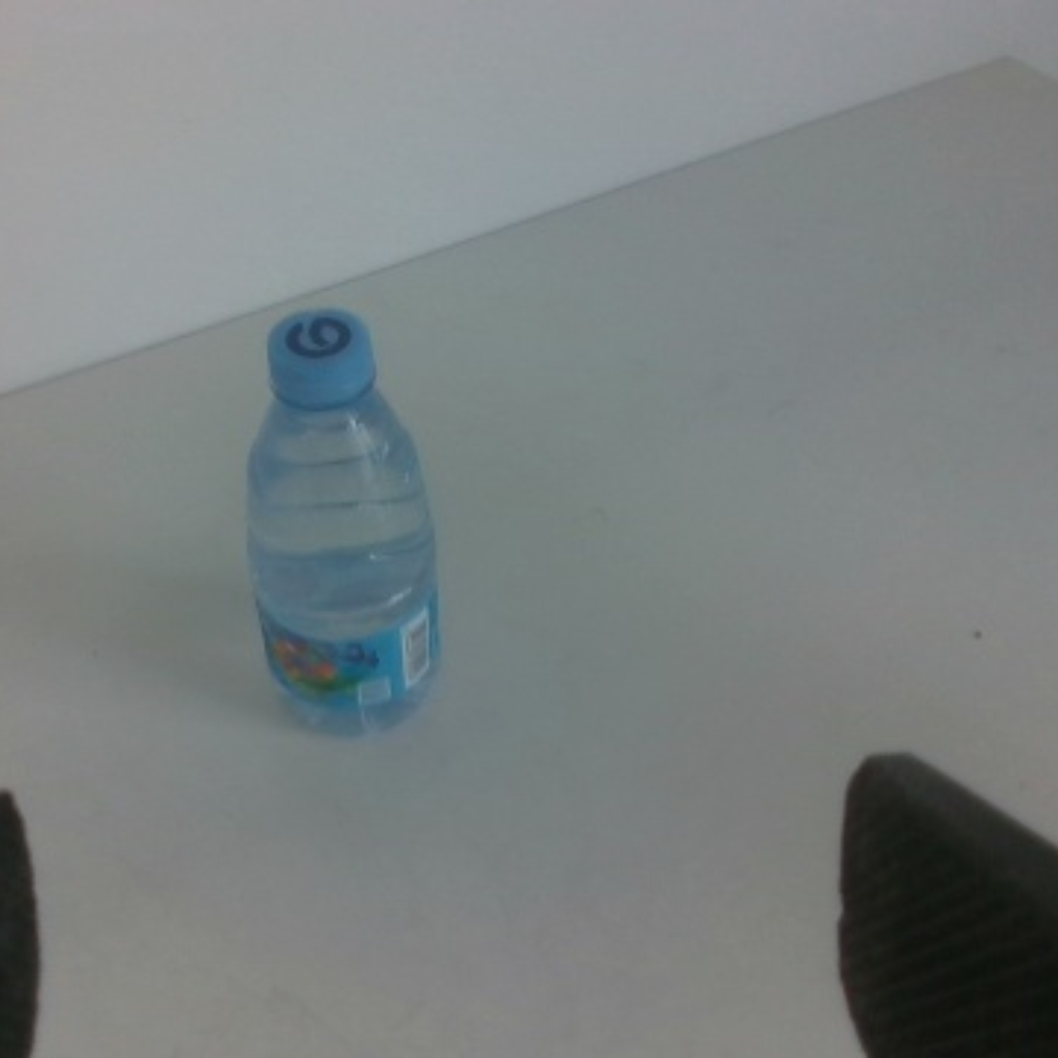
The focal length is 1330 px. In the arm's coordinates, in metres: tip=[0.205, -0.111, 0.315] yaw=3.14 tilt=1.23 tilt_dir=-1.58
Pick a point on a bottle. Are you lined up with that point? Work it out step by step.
Bottle: pixel (345, 530)
Spot straight below the gripper: below the image
Error right in the image ≈ -0.026 m
Error up in the image ≈ 0.243 m
Image right, in the arm's axes = (cos(yaw), sin(yaw)) = (cos(3.14), sin(3.14)) = (-1.000, 0.002)
Image up, in the arm's axes = (-sin(yaw), cos(yaw)) = (-0.002, -1.000)
Move = error right × image right + error up × image up = -0.026 × (-1.000, 0.002) + 0.243 × (-0.002, -1.000) = (0.026, -0.243) m
Target = tip + move = (0.205, -0.111) + (0.026, -0.243) = (0.231, -0.354) m
Distance to move = √(0.026² + (-0.243)²) = 0.244 m
Lined up (within 0.02 m)? 0.244 ≥ 0.02, so no
